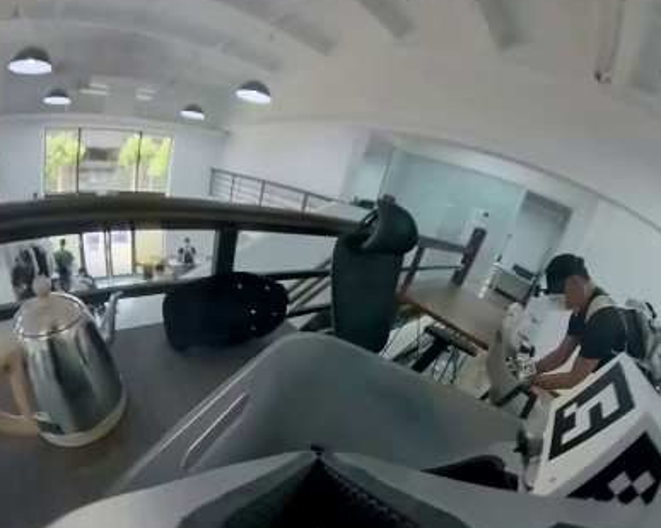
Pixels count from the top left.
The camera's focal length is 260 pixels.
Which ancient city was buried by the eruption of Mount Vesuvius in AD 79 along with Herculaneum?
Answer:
Pompeii was buried along with Herculaneum.
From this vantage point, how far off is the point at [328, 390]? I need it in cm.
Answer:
23.2 cm
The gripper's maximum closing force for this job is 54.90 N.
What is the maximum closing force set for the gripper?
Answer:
54.90 N
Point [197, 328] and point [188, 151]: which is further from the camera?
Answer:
point [188, 151]
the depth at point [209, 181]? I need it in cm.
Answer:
630.6 cm
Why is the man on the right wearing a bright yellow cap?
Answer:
His cap is actually black, not bright yellow.
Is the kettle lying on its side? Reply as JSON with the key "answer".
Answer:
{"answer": "no"}
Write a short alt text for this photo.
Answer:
Metal kettle and grey bin beside an upper-floor railing
